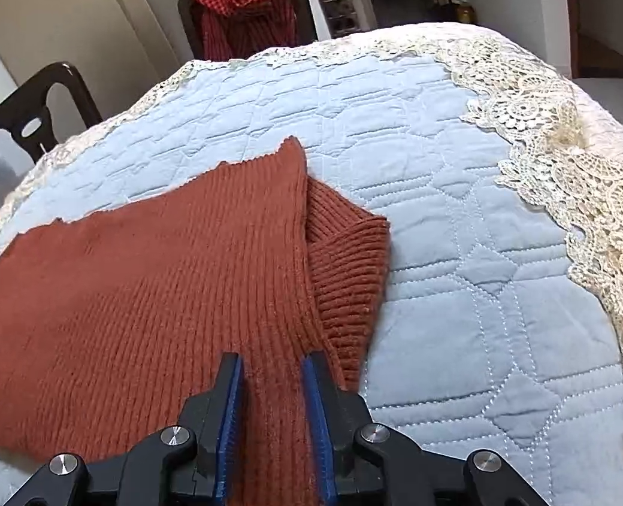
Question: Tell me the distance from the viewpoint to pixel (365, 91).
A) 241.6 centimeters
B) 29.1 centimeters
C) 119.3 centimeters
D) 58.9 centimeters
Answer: B

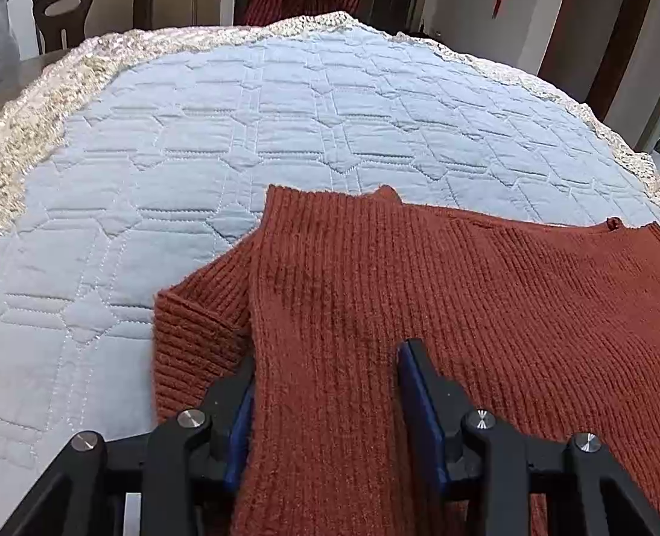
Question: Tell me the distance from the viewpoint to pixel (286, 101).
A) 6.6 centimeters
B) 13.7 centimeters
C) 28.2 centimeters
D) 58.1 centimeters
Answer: C

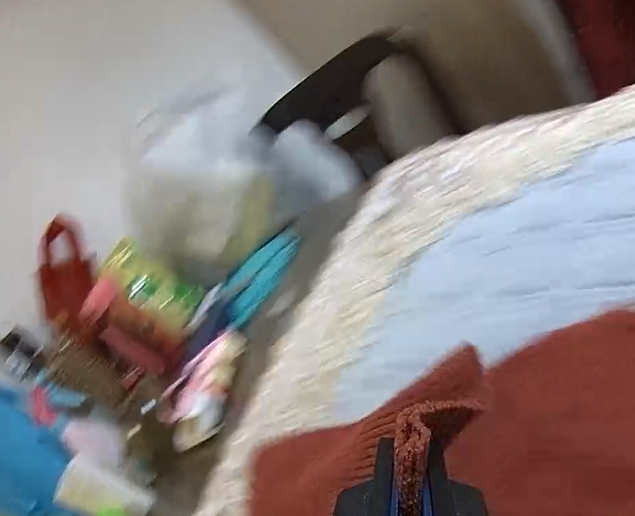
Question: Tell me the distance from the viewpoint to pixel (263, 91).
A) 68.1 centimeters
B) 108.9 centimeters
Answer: B

